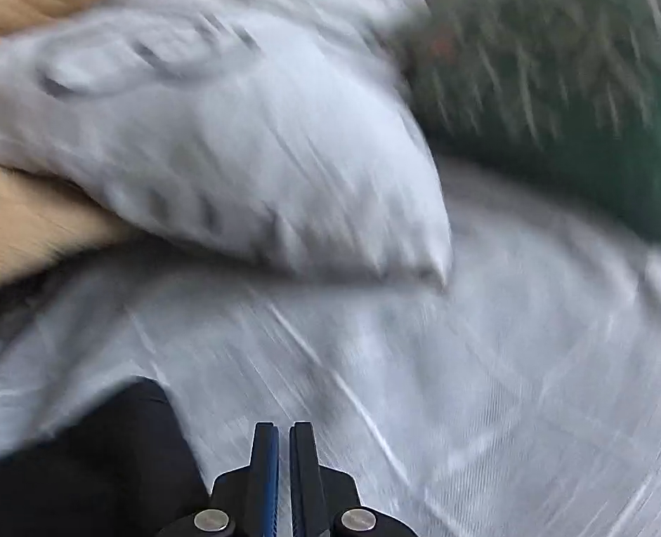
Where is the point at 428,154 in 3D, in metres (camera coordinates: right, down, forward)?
(0.069, -0.080, 0.294)

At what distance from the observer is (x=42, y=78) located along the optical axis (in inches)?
7.89

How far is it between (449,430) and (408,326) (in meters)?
0.066

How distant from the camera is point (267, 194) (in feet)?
0.750

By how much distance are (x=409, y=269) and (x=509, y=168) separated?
0.575ft

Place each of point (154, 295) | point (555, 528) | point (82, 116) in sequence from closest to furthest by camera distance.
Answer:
point (555, 528)
point (82, 116)
point (154, 295)

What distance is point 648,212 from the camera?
0.260 meters

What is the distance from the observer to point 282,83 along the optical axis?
241 millimetres

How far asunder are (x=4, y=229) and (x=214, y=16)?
0.213 m

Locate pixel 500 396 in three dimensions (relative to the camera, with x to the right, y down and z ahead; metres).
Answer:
(0.074, 0.052, 0.170)

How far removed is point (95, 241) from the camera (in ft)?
0.766

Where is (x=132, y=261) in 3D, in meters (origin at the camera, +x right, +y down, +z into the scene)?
(-0.147, -0.008, 0.300)

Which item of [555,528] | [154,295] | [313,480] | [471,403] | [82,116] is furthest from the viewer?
[154,295]

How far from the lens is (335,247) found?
0.238m

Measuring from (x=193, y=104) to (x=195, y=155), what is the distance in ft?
0.099

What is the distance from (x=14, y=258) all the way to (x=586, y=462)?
0.277 meters

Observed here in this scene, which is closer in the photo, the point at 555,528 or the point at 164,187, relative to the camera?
the point at 555,528

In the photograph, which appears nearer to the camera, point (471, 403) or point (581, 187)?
point (471, 403)

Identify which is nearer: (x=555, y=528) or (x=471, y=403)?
(x=555, y=528)

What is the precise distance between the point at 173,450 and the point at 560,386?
17.0cm

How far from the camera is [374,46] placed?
17.61 inches

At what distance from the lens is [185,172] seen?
22.2cm

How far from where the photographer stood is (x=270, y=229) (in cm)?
23.6
